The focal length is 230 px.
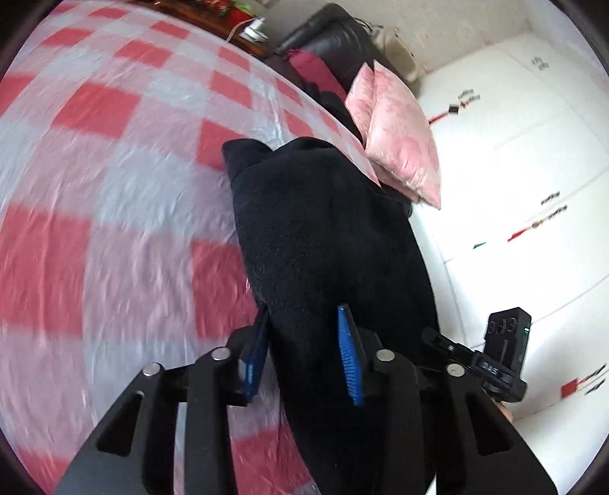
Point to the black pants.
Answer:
[327, 235]

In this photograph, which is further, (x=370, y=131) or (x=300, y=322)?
(x=370, y=131)

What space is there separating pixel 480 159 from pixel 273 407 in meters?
1.278

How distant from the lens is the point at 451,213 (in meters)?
0.957

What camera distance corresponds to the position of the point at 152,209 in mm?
103

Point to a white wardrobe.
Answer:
(532, 190)

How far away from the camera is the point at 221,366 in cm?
7.0

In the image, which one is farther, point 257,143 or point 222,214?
point 257,143

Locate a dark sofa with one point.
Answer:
[335, 42]

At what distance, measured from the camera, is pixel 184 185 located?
0.408ft

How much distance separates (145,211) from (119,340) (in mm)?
66

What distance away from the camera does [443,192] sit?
998 mm

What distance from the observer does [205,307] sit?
0.109 metres

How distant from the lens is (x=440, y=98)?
1052 mm

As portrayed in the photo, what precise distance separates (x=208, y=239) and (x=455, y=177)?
47.47 inches

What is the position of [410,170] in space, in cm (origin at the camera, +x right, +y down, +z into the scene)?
(40.5, -32.6, 82.4)

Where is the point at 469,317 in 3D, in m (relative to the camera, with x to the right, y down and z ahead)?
(0.690, 0.272, 0.811)

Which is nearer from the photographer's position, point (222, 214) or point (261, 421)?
point (261, 421)

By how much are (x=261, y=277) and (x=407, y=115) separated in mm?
936

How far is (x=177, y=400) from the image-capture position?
64mm
